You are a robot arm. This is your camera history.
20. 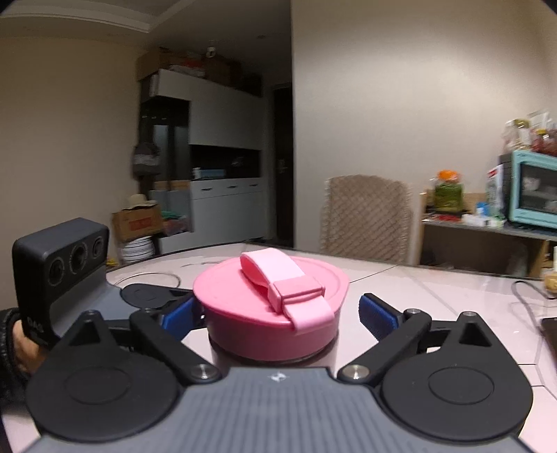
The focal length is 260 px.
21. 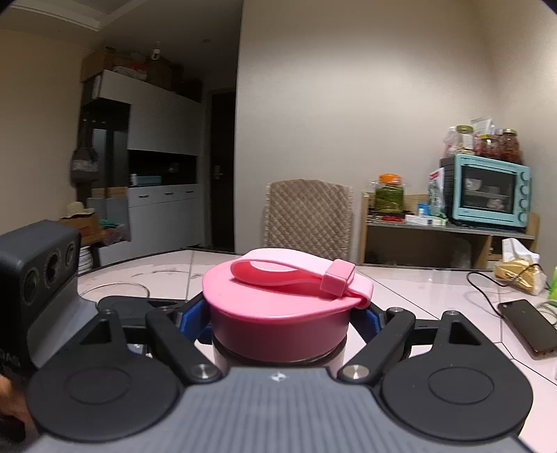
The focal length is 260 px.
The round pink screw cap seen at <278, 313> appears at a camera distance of 10.4 centimeters.
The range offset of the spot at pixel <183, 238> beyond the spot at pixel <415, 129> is 169.5 centimeters.
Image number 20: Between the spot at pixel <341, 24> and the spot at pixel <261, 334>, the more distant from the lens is the spot at pixel <341, 24>.
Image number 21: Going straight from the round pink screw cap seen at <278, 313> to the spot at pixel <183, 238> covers 294.5 centimeters.
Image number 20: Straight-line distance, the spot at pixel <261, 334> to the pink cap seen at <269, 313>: 1.1 centimeters.
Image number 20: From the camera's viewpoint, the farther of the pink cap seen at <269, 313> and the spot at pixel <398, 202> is the spot at pixel <398, 202>.
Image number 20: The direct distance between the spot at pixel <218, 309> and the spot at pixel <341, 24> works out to 167.6 centimeters.
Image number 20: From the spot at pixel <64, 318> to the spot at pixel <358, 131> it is 140.5 centimeters.
